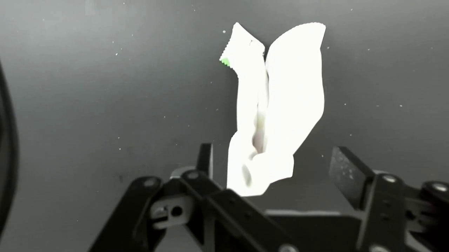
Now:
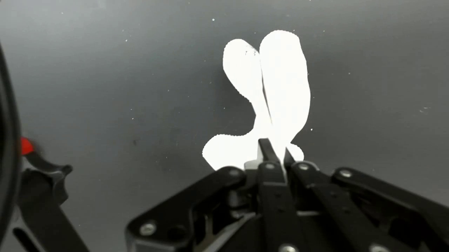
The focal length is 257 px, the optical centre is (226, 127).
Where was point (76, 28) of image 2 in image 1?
[58, 36]
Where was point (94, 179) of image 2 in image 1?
[71, 218]
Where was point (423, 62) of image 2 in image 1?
out of view
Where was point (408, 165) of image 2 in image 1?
out of view
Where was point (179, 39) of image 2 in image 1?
[181, 54]
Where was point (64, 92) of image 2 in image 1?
[41, 112]
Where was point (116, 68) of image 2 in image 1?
[103, 86]
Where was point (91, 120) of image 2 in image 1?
[71, 147]
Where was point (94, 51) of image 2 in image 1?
[78, 65]
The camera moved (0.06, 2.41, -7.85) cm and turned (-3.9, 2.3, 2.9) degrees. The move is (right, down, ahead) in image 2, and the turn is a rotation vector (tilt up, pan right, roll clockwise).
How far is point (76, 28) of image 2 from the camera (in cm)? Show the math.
Same point in image 1: (58, 36)
Lens distortion: small
With the camera's turn undone = (58, 36) rotated by (3.9, -2.3, -2.9) degrees = (33, 22)
Disparity in x = 33 − 76 = -43 px
Pixels from centre = 33 − 226 = -193 px
Depth = (focal length × move right − pixels from centre × move ahead) ÷ disparity = (257 × 0.06 − (-193) × (-7.85)) ÷ (-43) = (15.42 − 1515.05) ÷ (-43) = -1499.63 ÷ (-43) = 34.9 cm
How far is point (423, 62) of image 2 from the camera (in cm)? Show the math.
Same point in image 1: out of view, so can't triangulate
Estimated depth ≈ 31.4 cm
